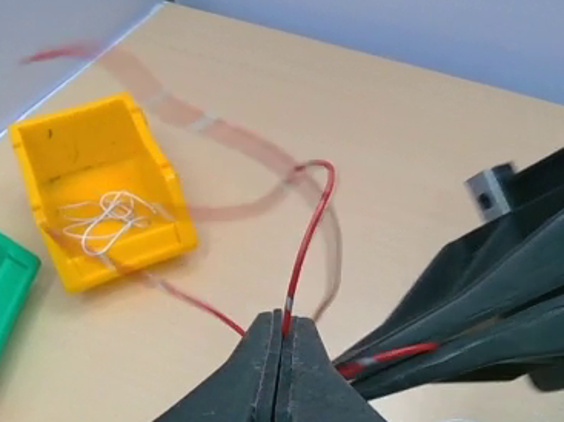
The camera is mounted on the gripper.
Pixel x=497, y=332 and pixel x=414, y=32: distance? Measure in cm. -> Around 69.5cm.
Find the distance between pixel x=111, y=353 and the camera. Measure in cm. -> Around 49.8cm.
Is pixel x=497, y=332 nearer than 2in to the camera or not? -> No.
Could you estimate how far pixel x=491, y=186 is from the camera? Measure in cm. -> Around 20.4cm.
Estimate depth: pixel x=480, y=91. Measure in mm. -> Around 734mm.
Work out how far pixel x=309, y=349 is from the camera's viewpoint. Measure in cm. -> Around 11.4cm.
